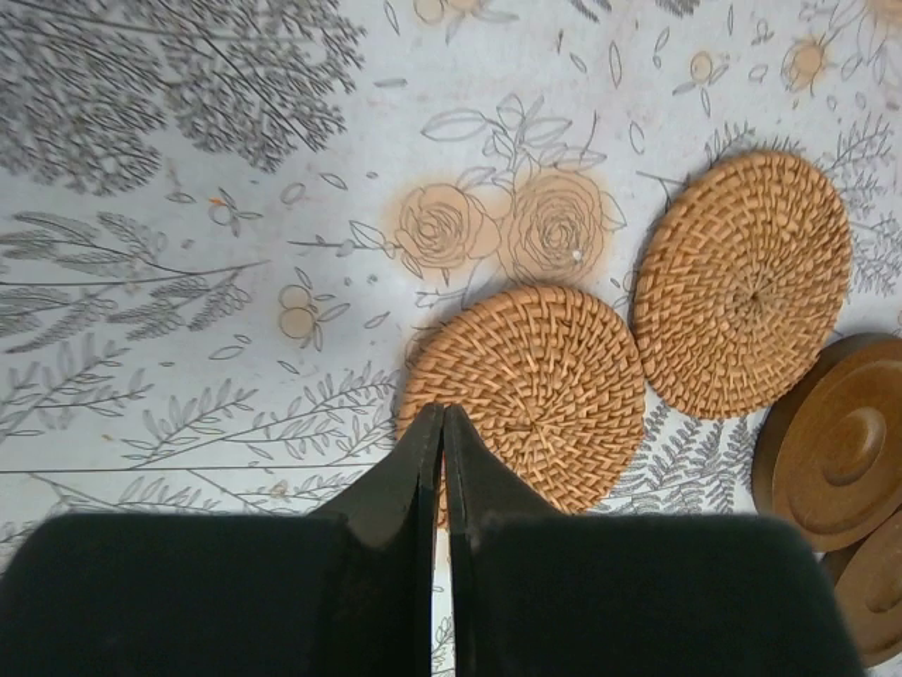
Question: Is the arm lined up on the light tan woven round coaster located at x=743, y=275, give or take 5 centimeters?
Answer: No.

